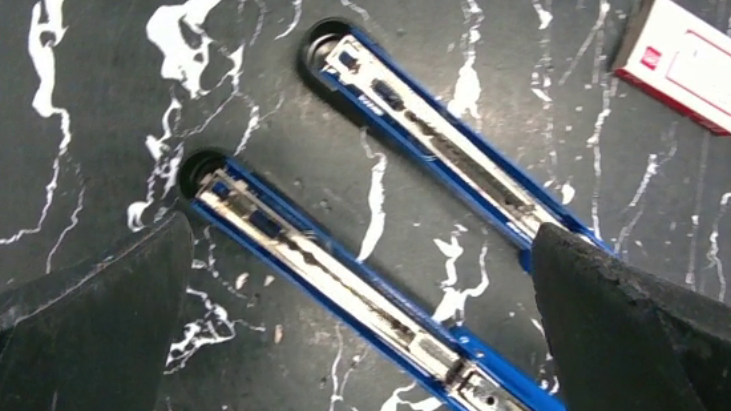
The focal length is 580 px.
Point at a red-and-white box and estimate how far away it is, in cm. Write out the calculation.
Position in the image: (679, 60)
Edge pixels: (669, 104), (714, 29)
Apparent size = sqrt((714 - 669)**2 + (104 - 29)**2) = 87 px
True size ~ 4.2 cm
Depth = focal length * true size / apparent size = 580 * 4.2 / 87 = 28.0 cm
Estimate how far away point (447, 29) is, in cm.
25.9
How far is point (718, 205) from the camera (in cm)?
28.3
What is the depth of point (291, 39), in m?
0.249
